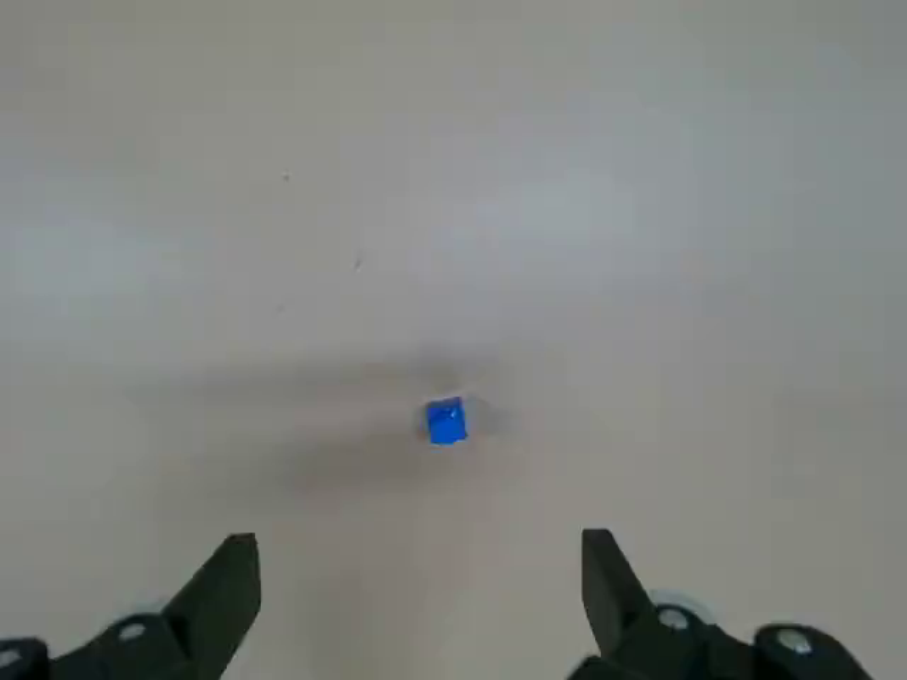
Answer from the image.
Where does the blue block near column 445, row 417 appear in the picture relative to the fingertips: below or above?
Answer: The blue block near column 445, row 417 appears above the fingertips in the picture.
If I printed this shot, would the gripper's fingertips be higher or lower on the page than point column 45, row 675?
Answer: The gripper's fingertips are higher in the shot.
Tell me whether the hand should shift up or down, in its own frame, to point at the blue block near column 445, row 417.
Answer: For pointing at the blue block near column 445, row 417, the required vertical shift in the tool frame is down.
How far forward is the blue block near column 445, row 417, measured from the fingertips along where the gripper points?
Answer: The remaining forward travel before the fingers are even with the blue block near column 445, row 417 is 31.2 cm.
